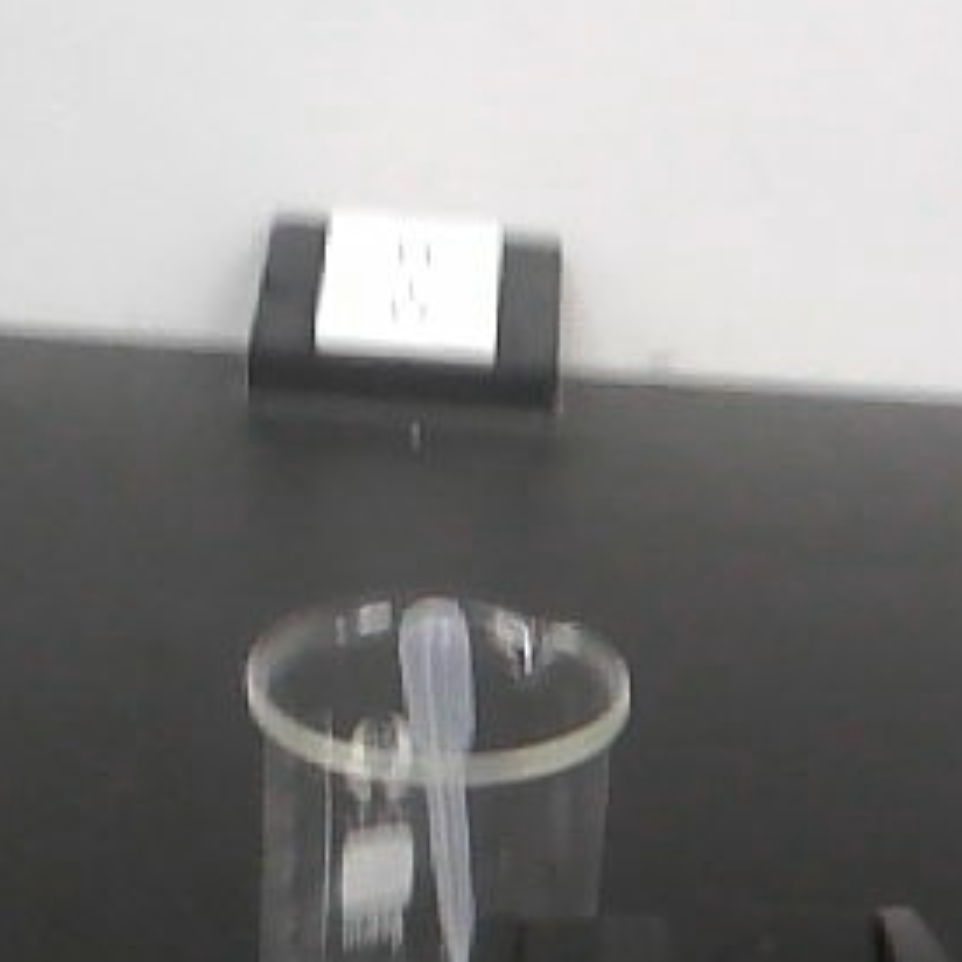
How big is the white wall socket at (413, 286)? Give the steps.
Real size ~ 8.6 cm
Opposite edges: (322, 279), (500, 293)
Size in the image = sqrt((500 - 322)**2 + (293 - 279)**2) = 179 px
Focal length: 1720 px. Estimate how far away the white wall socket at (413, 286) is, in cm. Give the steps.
Distance = focal length * real size / size in the image = 1720 * 8.6 / 179 = 82.6 cm
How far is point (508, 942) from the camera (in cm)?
11.2
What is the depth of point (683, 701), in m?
0.56
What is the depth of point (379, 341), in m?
0.83
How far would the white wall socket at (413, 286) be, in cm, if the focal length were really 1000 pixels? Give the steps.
Distance = focal length * real size / size in the image = 1000 * 8.6 / 179 = 48.0 cm
